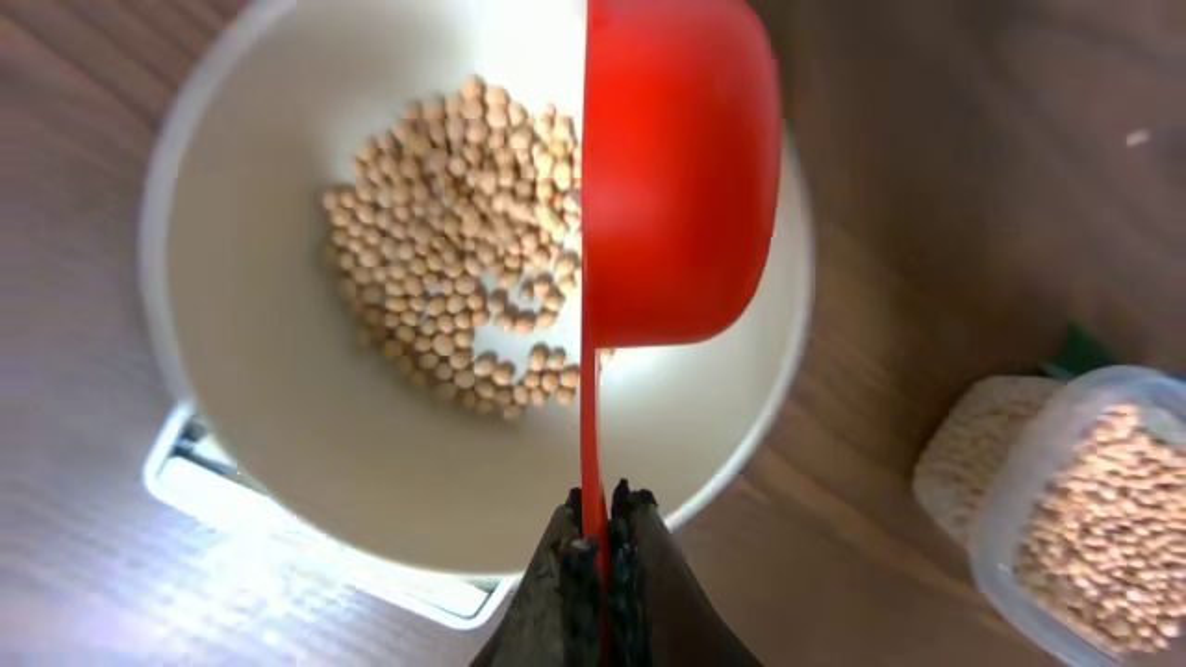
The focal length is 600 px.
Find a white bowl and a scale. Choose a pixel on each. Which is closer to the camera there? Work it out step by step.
White bowl: at (430, 482), depth ~ 19.4 cm
Scale: at (195, 480), depth ~ 23.2 cm
Comparison: 19.4 < 23.2
Closer to the camera: white bowl
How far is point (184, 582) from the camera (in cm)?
25.5
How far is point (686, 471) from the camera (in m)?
0.181
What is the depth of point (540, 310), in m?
0.217
